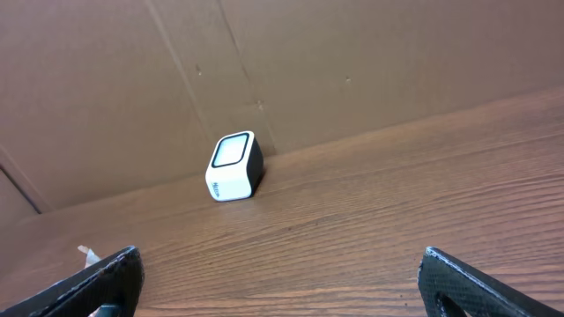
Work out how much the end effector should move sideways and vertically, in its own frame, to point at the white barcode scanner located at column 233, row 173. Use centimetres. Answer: 8.4 cm to the left and 16.8 cm down
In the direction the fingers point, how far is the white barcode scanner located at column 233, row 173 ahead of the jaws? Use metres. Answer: 0.384 m
